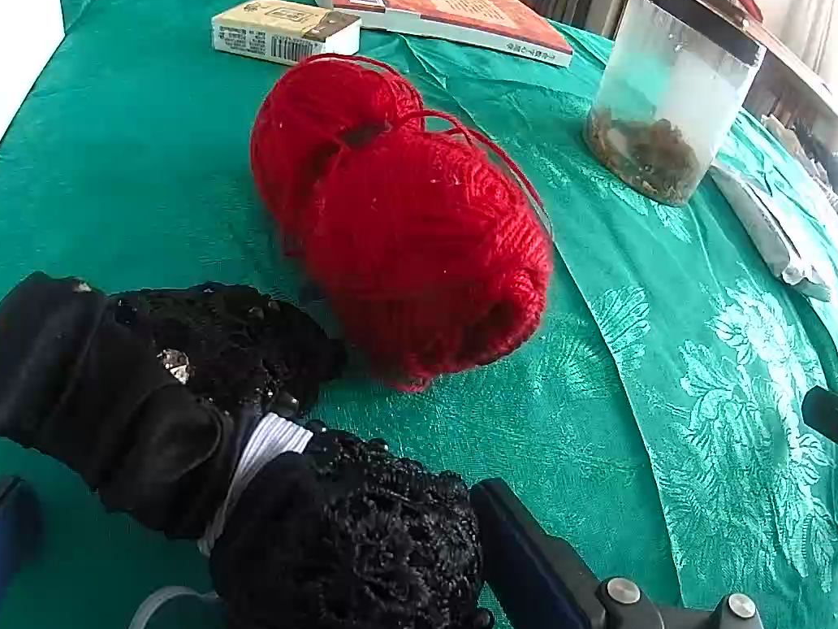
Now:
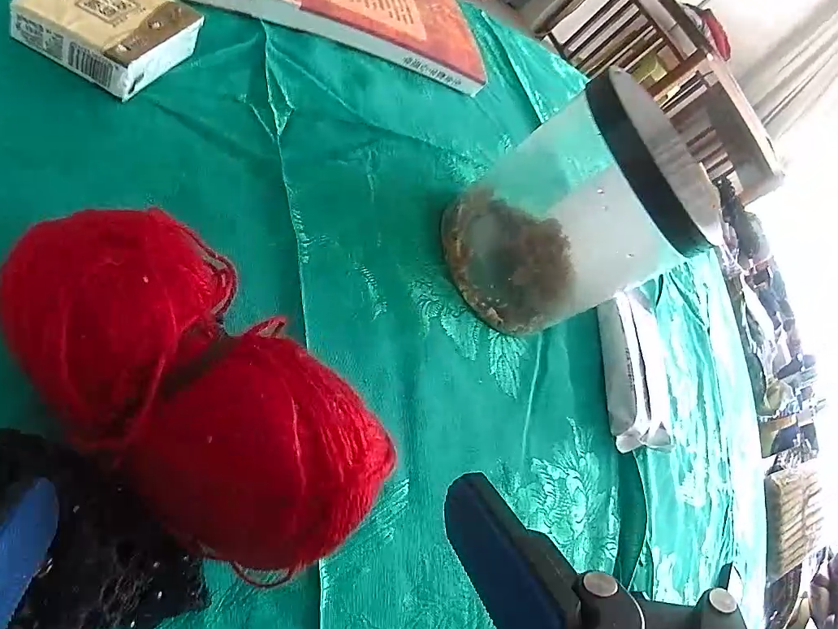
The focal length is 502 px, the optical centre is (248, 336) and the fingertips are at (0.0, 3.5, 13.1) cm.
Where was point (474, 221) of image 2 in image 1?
[606, 130]
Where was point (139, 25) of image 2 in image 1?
[320, 21]
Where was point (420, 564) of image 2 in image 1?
[680, 354]
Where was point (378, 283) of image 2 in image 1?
[556, 165]
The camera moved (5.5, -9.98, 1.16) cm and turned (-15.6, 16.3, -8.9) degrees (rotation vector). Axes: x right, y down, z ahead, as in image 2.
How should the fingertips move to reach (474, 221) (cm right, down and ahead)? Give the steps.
Match in image 1: (606, 130)
Lens distortion: too large to triangulate
Depth ≈ 20.4 cm
Right of the camera ≈ 10.1 cm
Down from the camera ≈ -5.2 cm
Offset = (right, down, depth) − fingertips = (10.1, -5.2, 20.4) − (0.0, 3.5, 13.1) = (10.1, -8.7, 7.3) cm
Between the fingers? no
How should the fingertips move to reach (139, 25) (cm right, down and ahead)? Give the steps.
Match in image 1: (320, 21)
Lens distortion: too large to triangulate
Depth ≈ 17.6 cm
Right of the camera ≈ -4.6 cm
Down from the camera ≈ -13.0 cm
Offset = (right, down, depth) − fingertips = (-4.6, -13.0, 17.6) − (0.0, 3.5, 13.1) = (-4.6, -16.5, 4.5) cm
Between the fingers? no
